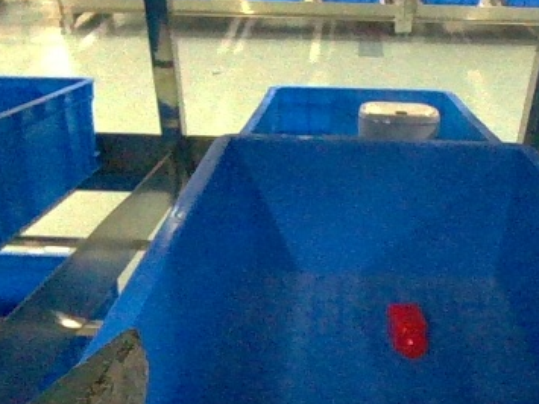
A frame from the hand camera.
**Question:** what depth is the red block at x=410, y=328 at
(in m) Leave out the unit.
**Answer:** 0.593

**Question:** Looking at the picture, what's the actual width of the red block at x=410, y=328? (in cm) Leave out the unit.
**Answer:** 3.8

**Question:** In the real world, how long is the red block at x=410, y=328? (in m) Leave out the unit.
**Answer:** 0.057

